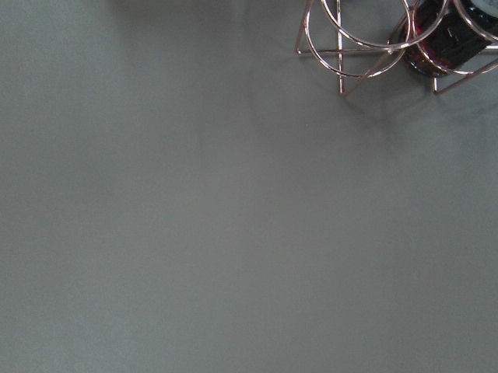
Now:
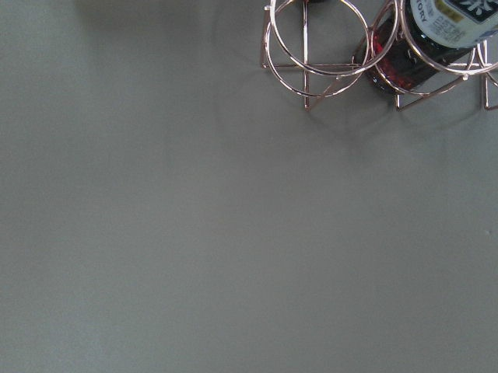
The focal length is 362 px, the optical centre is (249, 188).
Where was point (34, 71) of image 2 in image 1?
[66, 60]
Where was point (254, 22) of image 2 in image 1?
[286, 7]
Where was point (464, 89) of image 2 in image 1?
out of view
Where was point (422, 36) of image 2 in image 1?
[471, 8]
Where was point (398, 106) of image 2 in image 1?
[436, 89]
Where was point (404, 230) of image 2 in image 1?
[444, 217]
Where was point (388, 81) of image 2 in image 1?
[431, 61]
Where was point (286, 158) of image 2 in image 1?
[322, 144]
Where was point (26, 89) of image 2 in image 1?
[57, 79]
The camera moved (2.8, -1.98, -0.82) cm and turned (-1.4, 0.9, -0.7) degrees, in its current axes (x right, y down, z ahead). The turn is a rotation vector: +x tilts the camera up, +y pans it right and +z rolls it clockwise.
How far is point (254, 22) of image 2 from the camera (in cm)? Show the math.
Match in image 1: (286, 7)
Lens distortion: small
Corrected for the turn = (286, 7) rotated by (1.4, -0.9, 0.7) degrees = (283, -3)
Parallax in x = 283 - 254 = 29 px
Pixels from centre = 283 - 249 = 34 px
Depth = (focal length · move right - pixels from centre · move ahead) / parallax = (362 · 2.8 - 34 · (-0.82)) / 29 = (1013.6 - (-27.88)) / 29 = 1041.48 / 29 = 35.9 cm
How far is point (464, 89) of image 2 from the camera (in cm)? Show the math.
Match in image 1: out of view, so can't triangulate
Depth ≈ 35.6 cm
